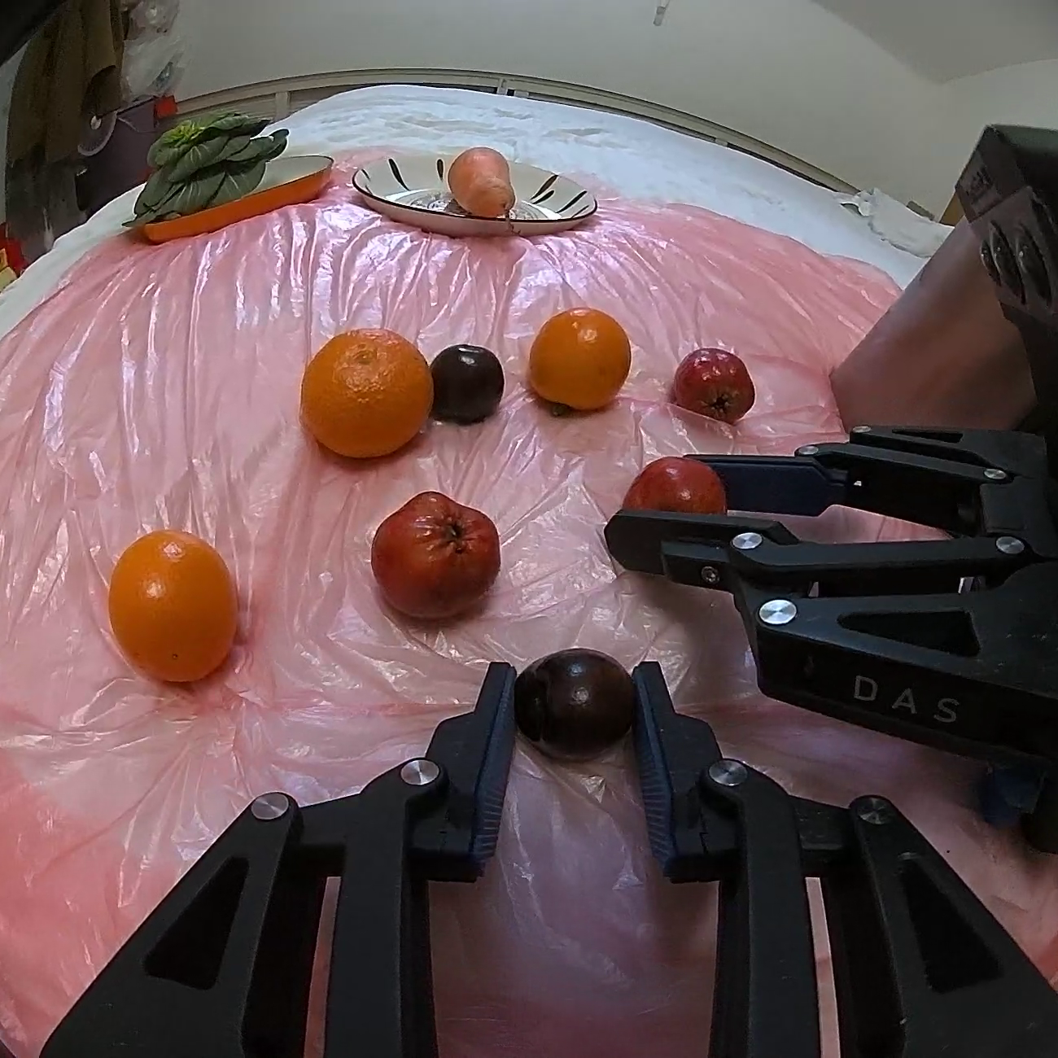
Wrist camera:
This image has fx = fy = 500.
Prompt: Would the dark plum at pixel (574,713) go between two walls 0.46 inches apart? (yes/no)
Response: no

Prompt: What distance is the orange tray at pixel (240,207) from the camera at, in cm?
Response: That's 22.2 centimetres.

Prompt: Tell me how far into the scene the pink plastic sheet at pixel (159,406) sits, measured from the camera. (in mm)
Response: Close to 126 millimetres.

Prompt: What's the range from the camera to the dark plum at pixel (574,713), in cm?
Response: It's roughly 10.0 centimetres from the lens.

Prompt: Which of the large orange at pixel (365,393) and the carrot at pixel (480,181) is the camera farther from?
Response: The carrot is deeper.

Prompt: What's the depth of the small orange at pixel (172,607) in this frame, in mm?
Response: 88 millimetres.

